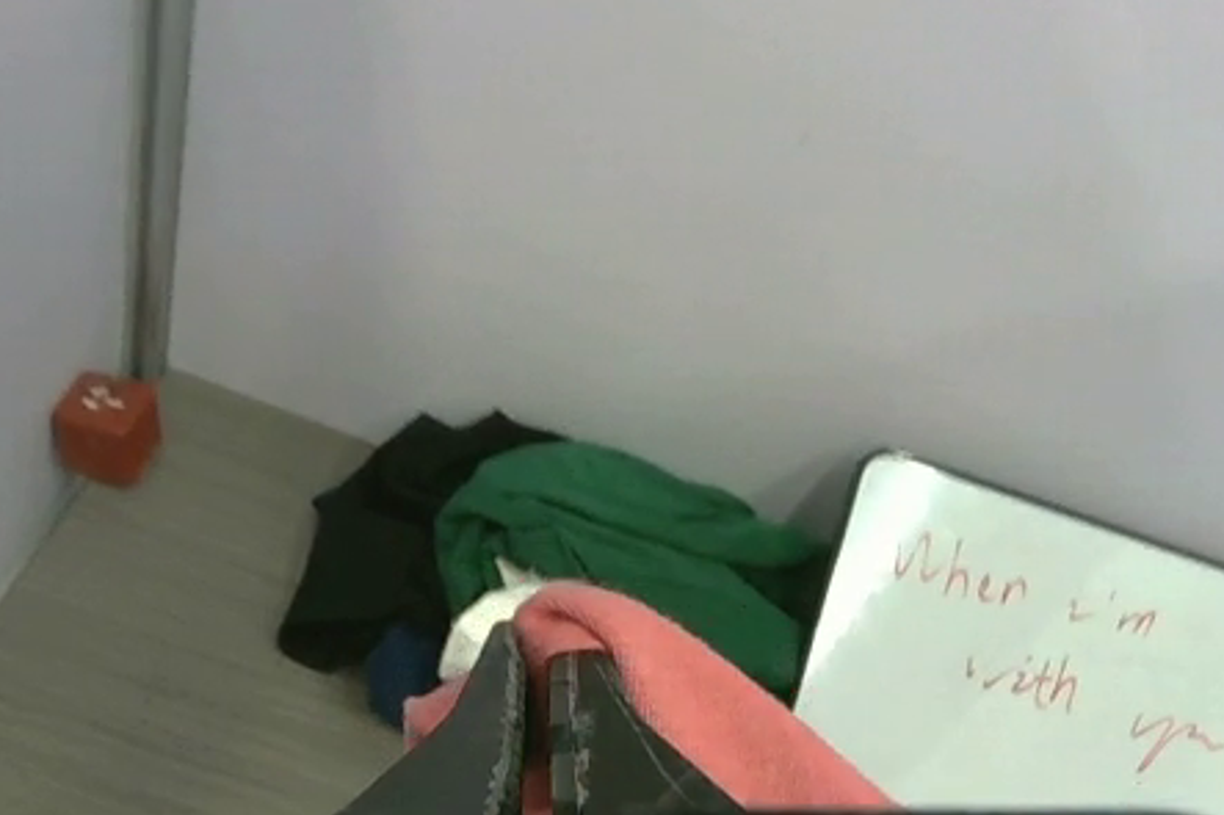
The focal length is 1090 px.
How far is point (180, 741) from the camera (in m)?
0.693
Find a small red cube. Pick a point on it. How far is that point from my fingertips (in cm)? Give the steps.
Where the fingertips would meet: pixel (547, 656), depth: about 14.9 cm
Small red cube: pixel (100, 429), depth: about 75.4 cm
Forward = object depth - fingertip depth = 75.4 - 14.9 = 60.5 cm
Right of the fingertips: about -32.5 cm
Down from the fingertips: about -8.3 cm
Straight-line distance = sqrt(forward^2 + right^2 + down^2) = sqrt(60.5^2 + (-32.5)^2 + (-8.3)^2) = 69.2 cm
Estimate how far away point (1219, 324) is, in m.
0.693
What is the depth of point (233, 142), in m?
0.726
